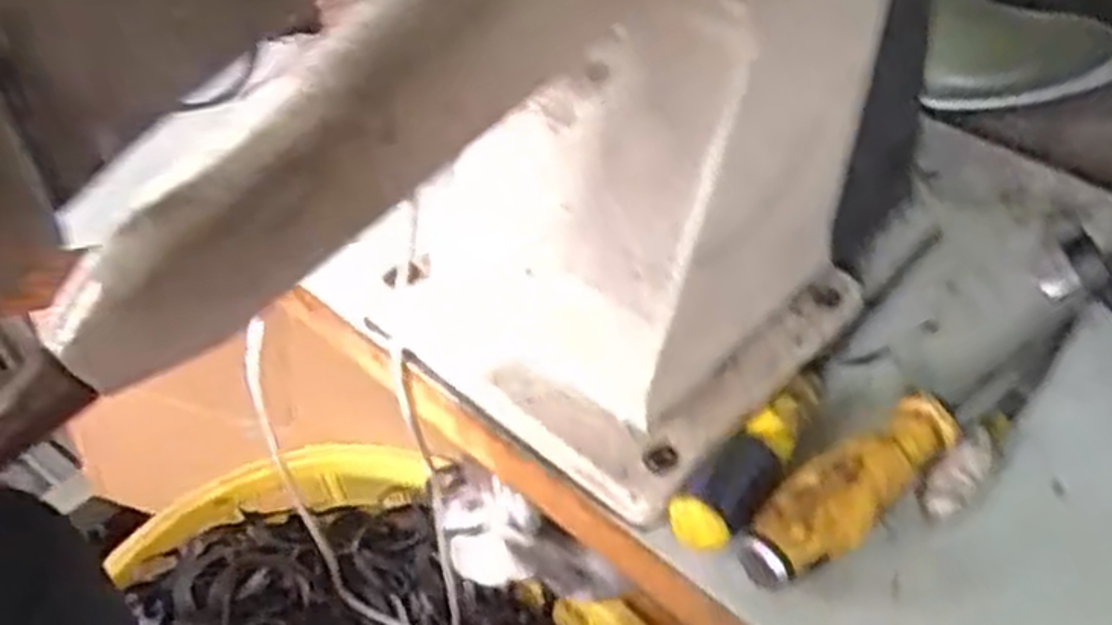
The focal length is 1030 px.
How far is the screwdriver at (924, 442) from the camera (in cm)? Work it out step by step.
Edges: (736, 551), (1076, 325)
True size across the view ≈ 17.8 cm
Apparent size = sqrt((1076 - 736)^2 + (551 - 325)^2) = 408 px
Depth = focal length * true size / apparent size = 1030 * 17.8 / 408 = 44.9 cm
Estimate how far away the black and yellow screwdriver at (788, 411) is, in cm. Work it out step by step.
Edges: (941, 232), (671, 532)
True size across the view ≈ 18.9 cm
Apparent size = sqrt((941 - 671)^2 + (532 - 232)^2) = 404 px
Depth = focal length * true size / apparent size = 1030 * 18.9 / 404 = 48.2 cm
